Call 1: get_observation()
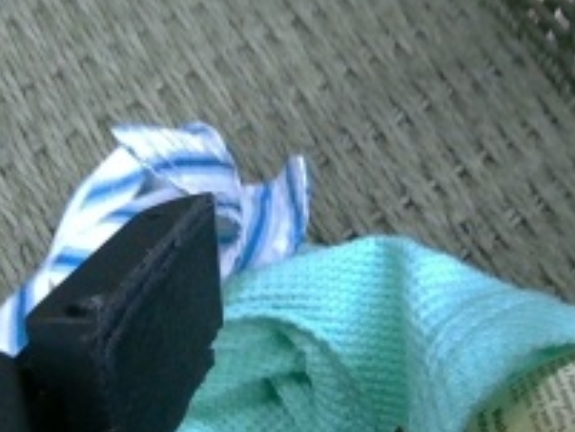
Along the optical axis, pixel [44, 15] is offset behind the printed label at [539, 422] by twelve centimetres.
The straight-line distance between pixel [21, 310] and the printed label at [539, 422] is twelve centimetres.
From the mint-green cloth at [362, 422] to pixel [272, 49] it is twelve centimetres.
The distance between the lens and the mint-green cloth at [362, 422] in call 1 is fifteen centimetres.
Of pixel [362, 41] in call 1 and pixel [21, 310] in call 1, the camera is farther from pixel [362, 41] in call 1.
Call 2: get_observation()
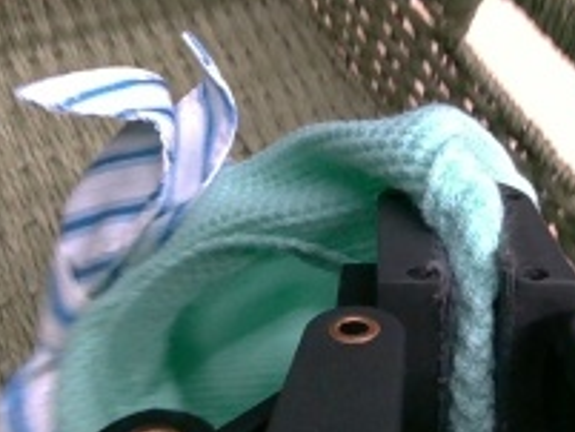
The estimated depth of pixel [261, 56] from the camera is twenty-nine centimetres.
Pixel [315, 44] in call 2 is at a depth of twenty-nine centimetres.
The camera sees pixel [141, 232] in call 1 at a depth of nine centimetres.
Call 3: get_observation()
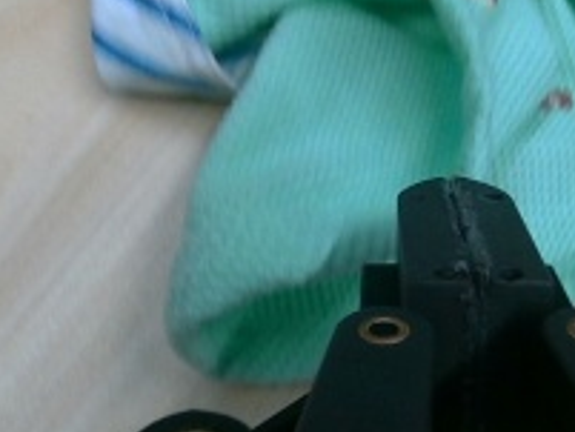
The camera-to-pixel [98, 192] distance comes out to fifteen centimetres.
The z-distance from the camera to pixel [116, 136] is sixteen centimetres.
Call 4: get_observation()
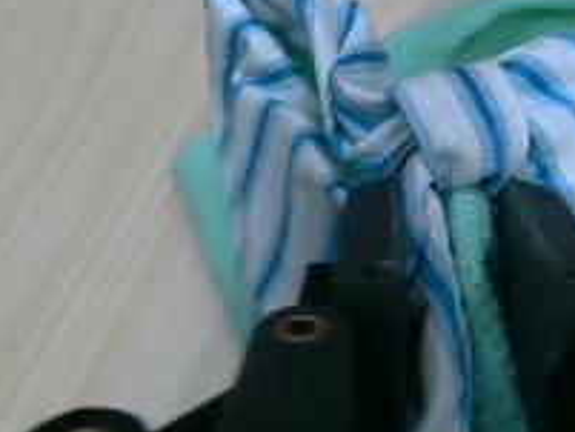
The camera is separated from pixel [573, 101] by eleven centimetres.
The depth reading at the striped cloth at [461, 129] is ten centimetres.
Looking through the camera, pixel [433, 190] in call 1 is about nineteen centimetres away.
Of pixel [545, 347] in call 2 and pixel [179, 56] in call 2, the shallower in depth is pixel [545, 347] in call 2.
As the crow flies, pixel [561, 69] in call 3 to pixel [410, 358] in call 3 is thirteen centimetres.
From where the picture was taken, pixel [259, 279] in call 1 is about fifteen centimetres away.
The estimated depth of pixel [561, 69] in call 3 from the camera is sixteen centimetres.
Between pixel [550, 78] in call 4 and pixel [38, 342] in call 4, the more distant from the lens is pixel [38, 342] in call 4.
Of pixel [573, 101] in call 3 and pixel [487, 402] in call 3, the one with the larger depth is pixel [573, 101] in call 3.
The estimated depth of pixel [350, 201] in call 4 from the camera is ten centimetres.
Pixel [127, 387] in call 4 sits eighteen centimetres from the camera.
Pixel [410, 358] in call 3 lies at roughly six centimetres from the camera.
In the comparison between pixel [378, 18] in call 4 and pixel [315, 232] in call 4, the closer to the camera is pixel [315, 232] in call 4.
